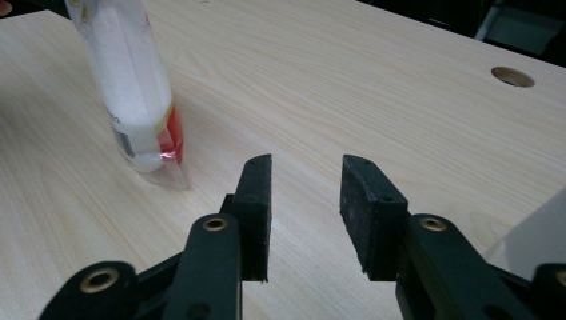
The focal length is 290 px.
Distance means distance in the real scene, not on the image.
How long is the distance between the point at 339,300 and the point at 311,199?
7.1 centimetres

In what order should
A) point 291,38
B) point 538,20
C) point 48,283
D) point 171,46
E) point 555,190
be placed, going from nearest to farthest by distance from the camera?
point 48,283 < point 555,190 < point 171,46 < point 291,38 < point 538,20

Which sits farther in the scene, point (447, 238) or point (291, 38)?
point (291, 38)

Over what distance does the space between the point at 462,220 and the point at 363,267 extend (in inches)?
6.55

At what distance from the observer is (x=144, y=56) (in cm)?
13.9

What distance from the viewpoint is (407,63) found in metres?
0.37

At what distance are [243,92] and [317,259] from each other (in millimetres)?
187

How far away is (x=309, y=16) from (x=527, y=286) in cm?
46.5

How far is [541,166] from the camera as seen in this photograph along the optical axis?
9.90 inches

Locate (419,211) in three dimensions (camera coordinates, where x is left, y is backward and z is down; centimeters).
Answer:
(-10.0, -21.0, 3.8)

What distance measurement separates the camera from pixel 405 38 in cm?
42.0

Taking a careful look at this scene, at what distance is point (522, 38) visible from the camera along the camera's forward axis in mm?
1245

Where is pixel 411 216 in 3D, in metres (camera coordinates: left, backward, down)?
(-0.032, -0.073, 0.014)

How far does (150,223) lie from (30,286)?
0.07 meters

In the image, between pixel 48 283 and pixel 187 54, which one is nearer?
pixel 48 283

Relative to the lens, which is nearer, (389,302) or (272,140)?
(389,302)

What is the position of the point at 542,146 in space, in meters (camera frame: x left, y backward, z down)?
(-0.244, -0.271, -0.013)

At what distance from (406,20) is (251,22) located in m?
0.25

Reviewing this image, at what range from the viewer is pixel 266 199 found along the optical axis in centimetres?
7.5

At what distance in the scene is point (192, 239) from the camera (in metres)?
0.06

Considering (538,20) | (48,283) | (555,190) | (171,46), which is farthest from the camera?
(538,20)

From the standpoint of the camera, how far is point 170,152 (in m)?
0.18

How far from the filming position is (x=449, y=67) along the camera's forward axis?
14.44 inches
